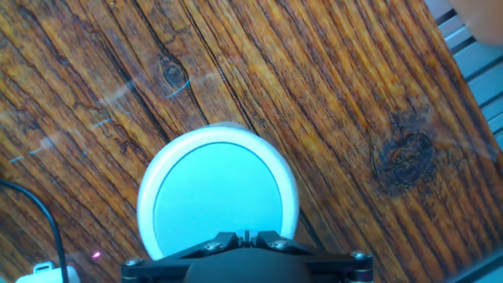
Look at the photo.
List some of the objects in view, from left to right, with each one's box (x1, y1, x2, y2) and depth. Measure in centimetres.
1. black cable: [0, 180, 69, 283], 41.9 cm
2. white round container: [138, 123, 299, 259], 27.5 cm

